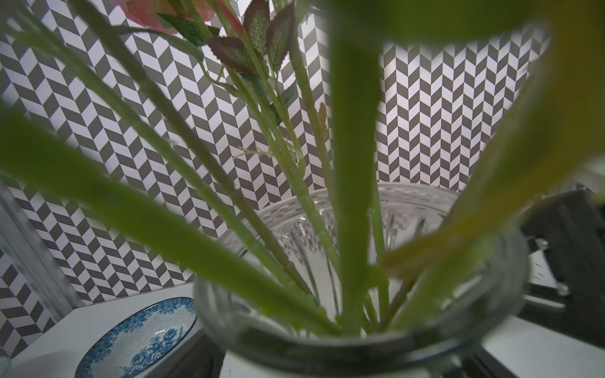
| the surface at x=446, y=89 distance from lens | 18 inches |
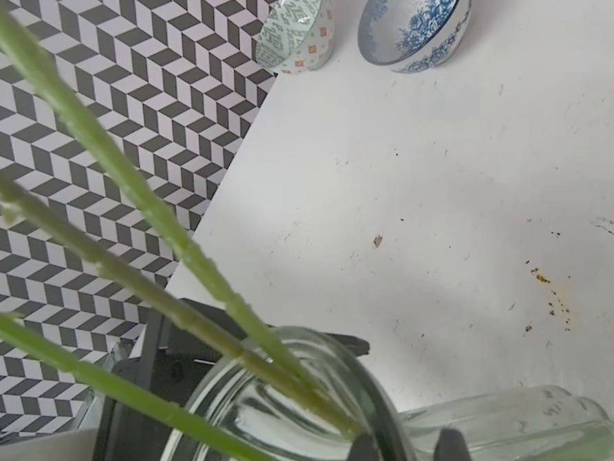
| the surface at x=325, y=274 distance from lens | 17 inches |
